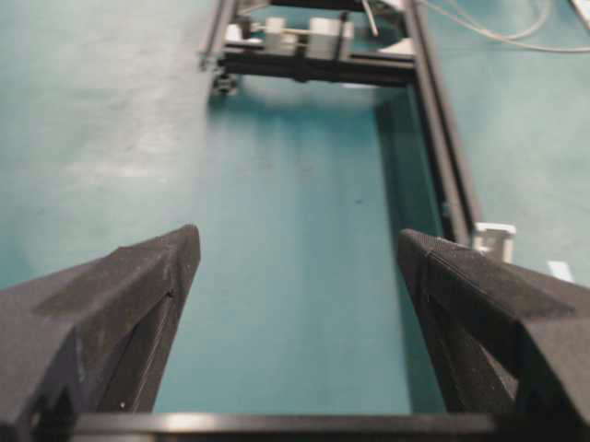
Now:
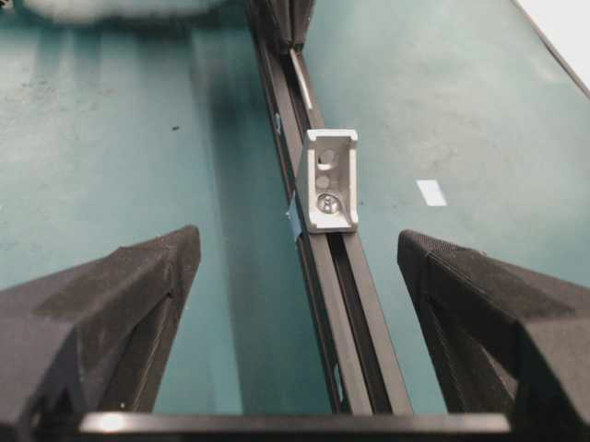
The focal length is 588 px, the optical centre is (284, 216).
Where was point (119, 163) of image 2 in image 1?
[320, 225]
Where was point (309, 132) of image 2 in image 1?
[478, 224]
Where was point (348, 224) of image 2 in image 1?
hidden
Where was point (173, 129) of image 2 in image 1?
[357, 202]
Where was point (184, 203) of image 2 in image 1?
[368, 260]
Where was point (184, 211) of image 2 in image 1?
[368, 267]
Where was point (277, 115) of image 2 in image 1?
[446, 203]
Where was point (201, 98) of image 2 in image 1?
[378, 178]
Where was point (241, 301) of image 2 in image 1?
[411, 339]
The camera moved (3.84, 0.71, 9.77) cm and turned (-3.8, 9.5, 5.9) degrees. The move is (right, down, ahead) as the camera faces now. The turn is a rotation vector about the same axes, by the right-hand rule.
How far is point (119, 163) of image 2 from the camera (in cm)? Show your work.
Match in image 1: (320, 225)
Lens distortion: small
With the camera's turn undone = (320, 225) rotated by (3.8, -9.5, -5.9) degrees = (221, 187)
Disparity in x = 221 − 119 = 102 px
Pixels from centre = 221 − 284 = -63 px
Depth = (focal length × move right − pixels from centre × move ahead) / disparity = (588 × 3.84 − (-63) × 9.77) / 102 = (2257.92 − (-615.51)) / 102 = 2873.43 / 102 = 28.2 cm
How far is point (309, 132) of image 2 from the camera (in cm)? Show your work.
Match in image 1: (478, 224)
Lens distortion: small
With the camera's turn undone = (478, 224) rotated by (3.8, -9.5, -5.9) degrees = (373, 171)
Disparity in x = 373 − 309 = 64 px
Pixels from centre = 373 − 284 = 89 px
Depth = (focal length × move right − pixels from centre × move ahead) / disparity = (588 × 3.84 − 89 × 9.77) / 64 = (2257.92 − 869.53) / 64 = 1388.39 / 64 = 21.7 cm
